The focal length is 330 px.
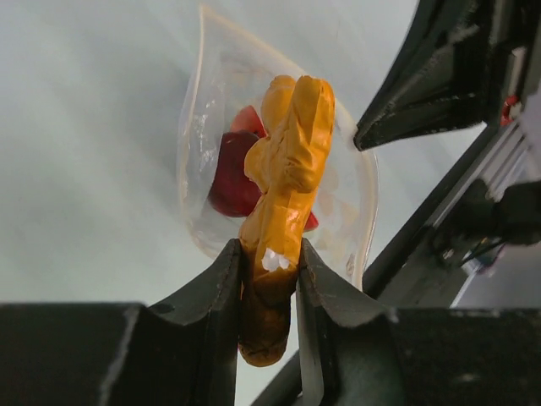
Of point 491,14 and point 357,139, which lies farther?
point 357,139

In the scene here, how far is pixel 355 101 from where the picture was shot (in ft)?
1.658

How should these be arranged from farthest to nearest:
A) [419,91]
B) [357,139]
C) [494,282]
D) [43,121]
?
1. [494,282]
2. [43,121]
3. [357,139]
4. [419,91]

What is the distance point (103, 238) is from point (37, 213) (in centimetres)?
6.0

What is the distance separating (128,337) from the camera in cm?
3.6

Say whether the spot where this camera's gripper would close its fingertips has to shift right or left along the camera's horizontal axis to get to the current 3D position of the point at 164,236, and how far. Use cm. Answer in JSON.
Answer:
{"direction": "left", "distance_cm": 11.2}

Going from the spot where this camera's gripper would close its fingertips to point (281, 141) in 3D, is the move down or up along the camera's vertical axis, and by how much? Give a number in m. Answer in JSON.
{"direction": "up", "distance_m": 0.039}

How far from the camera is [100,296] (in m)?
0.316

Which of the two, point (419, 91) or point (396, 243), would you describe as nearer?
point (419, 91)

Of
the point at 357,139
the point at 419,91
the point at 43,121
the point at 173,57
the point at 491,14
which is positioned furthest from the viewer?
the point at 173,57

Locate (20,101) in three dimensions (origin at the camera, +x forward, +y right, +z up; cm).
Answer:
(30.6, -23.4, 9.2)

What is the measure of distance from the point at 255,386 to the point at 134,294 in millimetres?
176

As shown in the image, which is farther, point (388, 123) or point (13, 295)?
point (13, 295)

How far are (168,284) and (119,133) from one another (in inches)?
6.55

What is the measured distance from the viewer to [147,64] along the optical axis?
14.38 inches

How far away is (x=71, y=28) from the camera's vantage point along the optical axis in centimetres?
33.4

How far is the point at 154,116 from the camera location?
36.1 cm

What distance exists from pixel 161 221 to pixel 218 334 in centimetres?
29.8

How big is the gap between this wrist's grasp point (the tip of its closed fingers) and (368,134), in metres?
0.115

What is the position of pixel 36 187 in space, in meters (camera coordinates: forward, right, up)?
(0.303, -0.217, 0.012)

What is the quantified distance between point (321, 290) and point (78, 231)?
0.990 feet

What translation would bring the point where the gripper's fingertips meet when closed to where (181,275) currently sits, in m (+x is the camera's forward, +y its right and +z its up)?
(0.204, -0.095, -0.062)

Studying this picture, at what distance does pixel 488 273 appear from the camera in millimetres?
595

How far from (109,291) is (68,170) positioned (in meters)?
0.124

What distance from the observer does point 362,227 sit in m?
0.271

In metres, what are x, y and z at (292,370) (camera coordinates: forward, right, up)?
(0.402, 0.027, -0.209)

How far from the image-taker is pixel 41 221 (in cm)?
30.1
